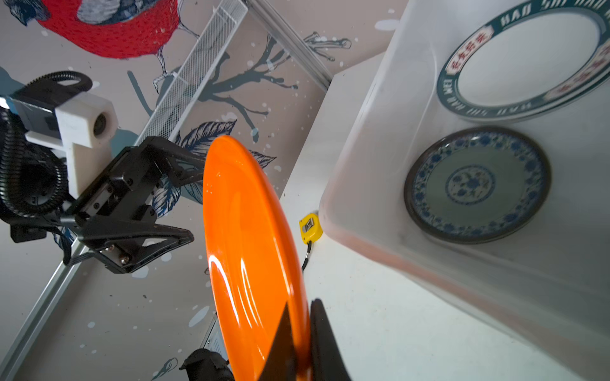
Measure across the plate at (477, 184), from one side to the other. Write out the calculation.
Physical span ~ 14.7 cm
Opposite edges: (464, 130), (491, 240)
Apparent span = sqrt((491 - 464)**2 + (240 - 130)**2) = 113 px
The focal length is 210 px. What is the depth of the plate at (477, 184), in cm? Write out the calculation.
Depth = focal length * physical span / apparent span = 210 * 14.7 / 113 = 27.3 cm
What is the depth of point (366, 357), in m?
0.298
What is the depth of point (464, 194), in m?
0.282
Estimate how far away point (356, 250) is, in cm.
21.0
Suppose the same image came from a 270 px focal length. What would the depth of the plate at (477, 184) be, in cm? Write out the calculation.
Depth = focal length * physical span / apparent span = 270 * 14.7 / 113 = 35.1 cm
